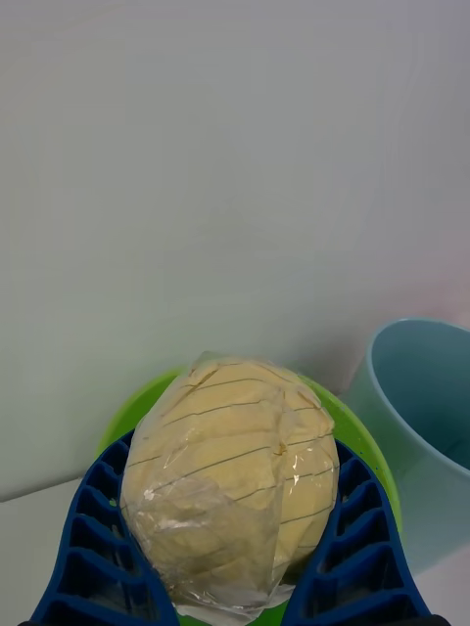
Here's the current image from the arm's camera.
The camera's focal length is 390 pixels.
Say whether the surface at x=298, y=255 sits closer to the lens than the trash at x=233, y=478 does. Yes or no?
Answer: no
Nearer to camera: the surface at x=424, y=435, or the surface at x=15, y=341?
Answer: The surface at x=15, y=341, by the look of it.
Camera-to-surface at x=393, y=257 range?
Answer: 412 millimeters or so.
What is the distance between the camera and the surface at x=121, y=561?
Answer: Approximately 89 millimeters.
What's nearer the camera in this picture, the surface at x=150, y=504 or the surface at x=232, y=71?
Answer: The surface at x=150, y=504, I think.
